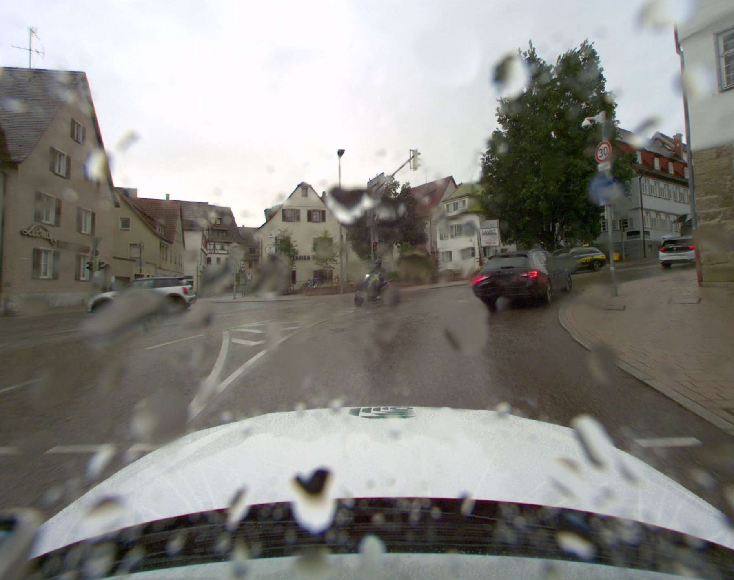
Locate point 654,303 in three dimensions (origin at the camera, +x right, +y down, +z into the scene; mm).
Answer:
(6580, 286, 8938)

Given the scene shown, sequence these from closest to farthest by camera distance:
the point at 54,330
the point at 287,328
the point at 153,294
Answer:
the point at 287,328 < the point at 54,330 < the point at 153,294

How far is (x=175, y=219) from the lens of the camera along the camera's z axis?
5010cm

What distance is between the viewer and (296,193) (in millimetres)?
39769

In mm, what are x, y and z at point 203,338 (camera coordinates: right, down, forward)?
(-3453, 990, 8617)

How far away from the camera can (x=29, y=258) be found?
22.1 m

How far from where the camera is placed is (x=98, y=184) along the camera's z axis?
2938cm

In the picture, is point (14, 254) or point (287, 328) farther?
point (14, 254)

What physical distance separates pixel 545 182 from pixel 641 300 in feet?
70.6

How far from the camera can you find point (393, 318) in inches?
395

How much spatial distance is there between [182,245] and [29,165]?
3465 cm

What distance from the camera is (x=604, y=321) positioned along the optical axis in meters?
7.42

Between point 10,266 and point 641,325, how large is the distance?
27.2 m

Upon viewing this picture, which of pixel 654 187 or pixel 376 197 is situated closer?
pixel 376 197

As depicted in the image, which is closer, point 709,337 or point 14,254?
point 709,337

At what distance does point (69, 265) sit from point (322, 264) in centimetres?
1898

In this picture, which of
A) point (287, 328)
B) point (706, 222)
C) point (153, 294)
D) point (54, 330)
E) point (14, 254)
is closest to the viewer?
point (287, 328)

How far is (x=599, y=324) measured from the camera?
7183 millimetres

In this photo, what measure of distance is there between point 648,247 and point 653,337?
33450 mm

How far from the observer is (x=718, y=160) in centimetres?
992

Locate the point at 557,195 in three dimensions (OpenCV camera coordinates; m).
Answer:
(15.02, -7.35, 30.26)

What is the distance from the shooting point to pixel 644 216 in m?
32.6

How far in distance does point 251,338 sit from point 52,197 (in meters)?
23.8
